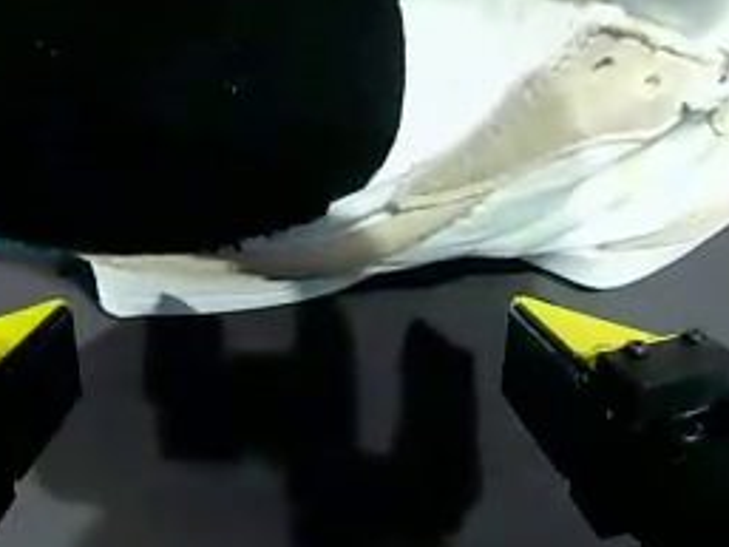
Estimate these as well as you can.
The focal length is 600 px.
[request] Between the surface at <690, 32> and the surface at <441, 242>, which is at greater depth?
[reply] the surface at <441, 242>
[request] Between the surface at <500, 350> and the surface at <446, 154>, which is at greater depth?
[reply] the surface at <500, 350>
[request] Between the surface at <390, 199> and the surface at <594, 9>, which is at greater depth?
[reply] the surface at <390, 199>
[request] Judging from the image, how far is the surface at <594, 9> from the surface at <446, 154>, in cm?
[reply] 3.2 cm
[request] How much distance separates the camera from the surface at <438, 273>, in cm?
[reply] 19.0 cm
